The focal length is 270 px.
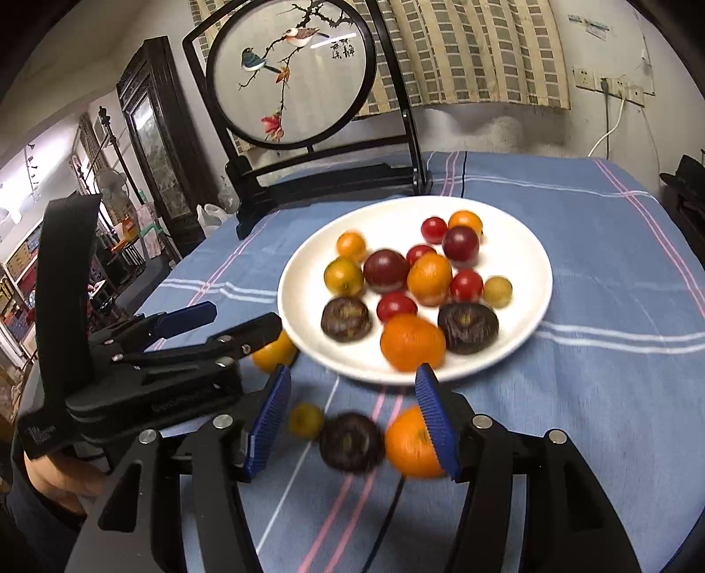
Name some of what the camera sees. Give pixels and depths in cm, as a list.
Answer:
- white plate (529, 247): 21.5 cm
- loose brown passion fruit (351, 442): 14.8 cm
- dark cabinet (150, 132): 103.4 cm
- small yellow fruit (305, 420): 16.6 cm
- round painted screen (291, 75): 30.3 cm

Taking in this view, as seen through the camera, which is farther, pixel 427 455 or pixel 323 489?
pixel 323 489

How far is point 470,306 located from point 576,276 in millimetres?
139

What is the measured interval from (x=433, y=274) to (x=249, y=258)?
300 mm

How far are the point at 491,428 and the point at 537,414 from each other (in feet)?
0.352

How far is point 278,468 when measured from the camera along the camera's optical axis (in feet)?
0.530

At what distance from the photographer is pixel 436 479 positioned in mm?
131

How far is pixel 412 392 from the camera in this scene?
0.180m

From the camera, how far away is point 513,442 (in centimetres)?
6.8

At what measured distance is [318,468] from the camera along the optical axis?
15.7 cm

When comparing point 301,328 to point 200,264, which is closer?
point 301,328

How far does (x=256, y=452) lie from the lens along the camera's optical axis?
0.068m

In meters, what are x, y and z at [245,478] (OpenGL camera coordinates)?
(-0.031, -0.052, -0.062)

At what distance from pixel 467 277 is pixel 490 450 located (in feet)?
0.542

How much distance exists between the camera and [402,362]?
16.5cm

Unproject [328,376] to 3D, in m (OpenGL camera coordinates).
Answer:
(-0.020, -0.061, -0.209)

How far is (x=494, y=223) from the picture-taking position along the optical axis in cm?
26.0

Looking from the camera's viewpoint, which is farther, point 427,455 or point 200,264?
point 200,264
